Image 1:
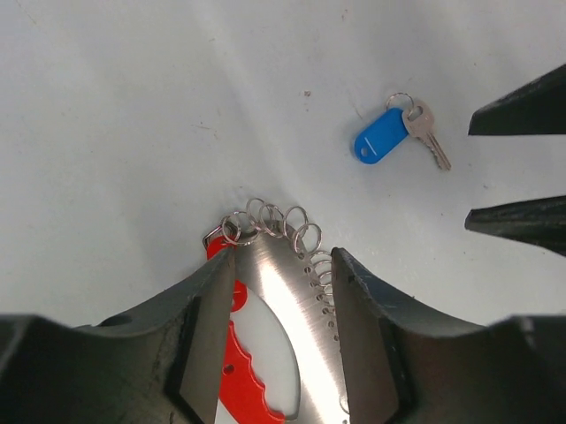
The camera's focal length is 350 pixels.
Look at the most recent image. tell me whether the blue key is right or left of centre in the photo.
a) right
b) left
a
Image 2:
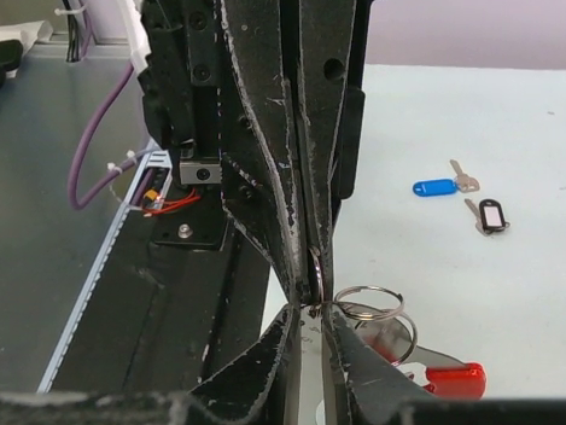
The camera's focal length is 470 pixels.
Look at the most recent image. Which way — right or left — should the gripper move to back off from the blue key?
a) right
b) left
b
